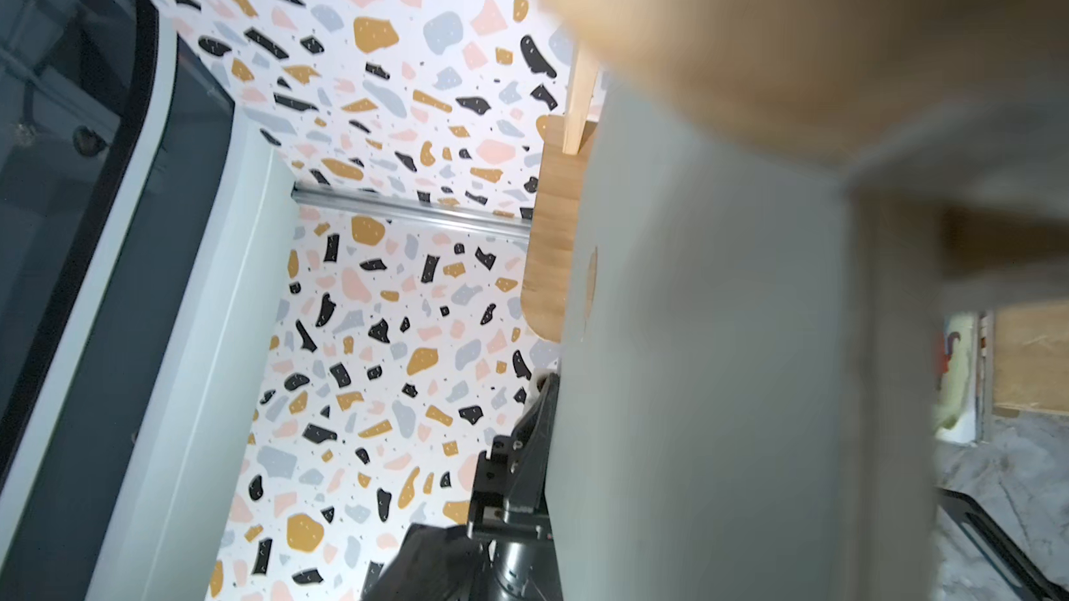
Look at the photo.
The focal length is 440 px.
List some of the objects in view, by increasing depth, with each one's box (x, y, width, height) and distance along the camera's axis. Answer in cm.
- wooden board: [562, 46, 37, 109]; 31.3 cm
- wooden board: [521, 116, 76, 226]; 39.7 cm

